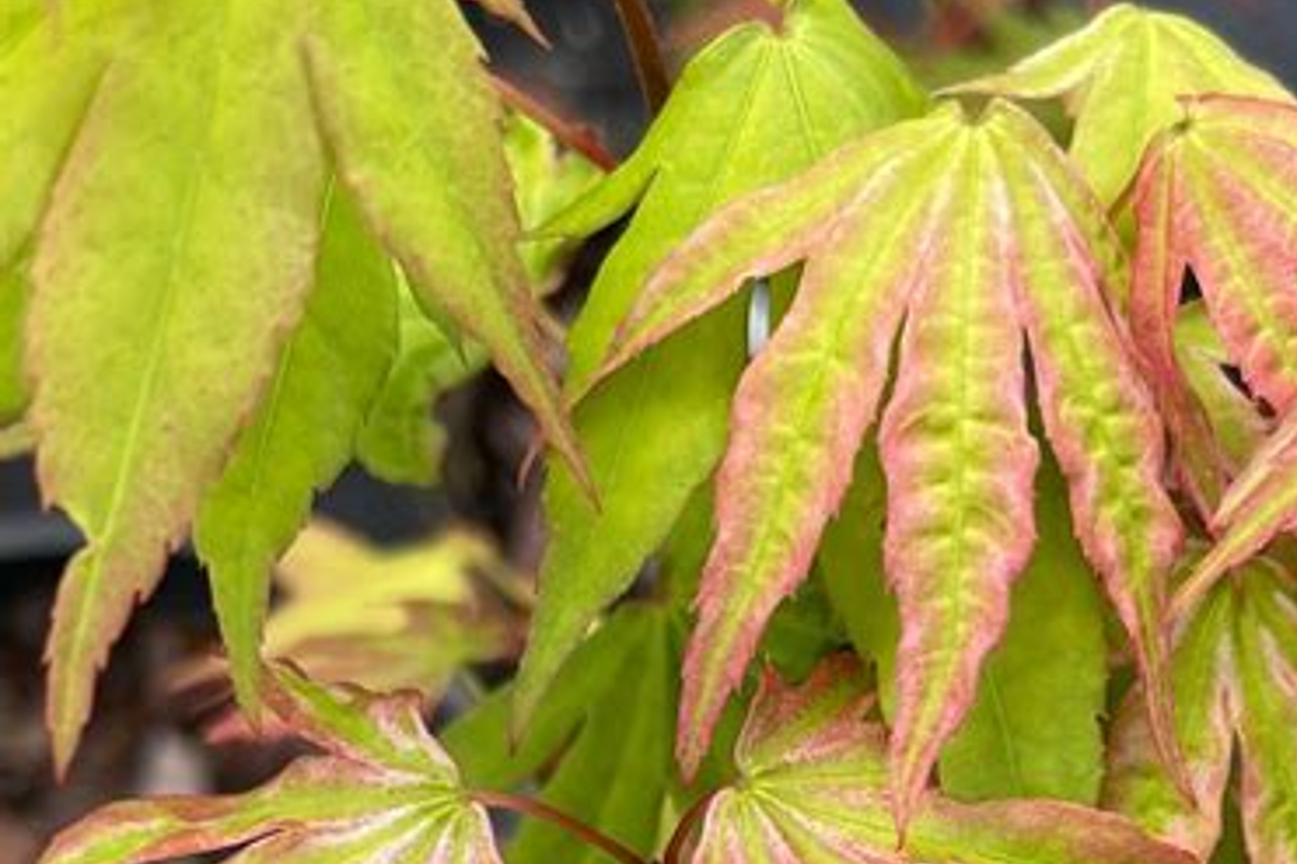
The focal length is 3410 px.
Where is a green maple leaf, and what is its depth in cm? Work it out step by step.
Location: (949, 411)
Edges: (900, 809), (942, 110)
Apparent span = √((942 - 900)² + (809 - 110)²) = 700 px
Real span ≈ 5.9 cm
Depth = focal length · real span / apparent span = 3410 · 5.9 / 700 = 28.7 cm
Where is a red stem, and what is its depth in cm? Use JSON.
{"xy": [568, 827], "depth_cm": 31.6}
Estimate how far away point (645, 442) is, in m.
0.303
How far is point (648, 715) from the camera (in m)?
0.358
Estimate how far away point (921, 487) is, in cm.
28.4
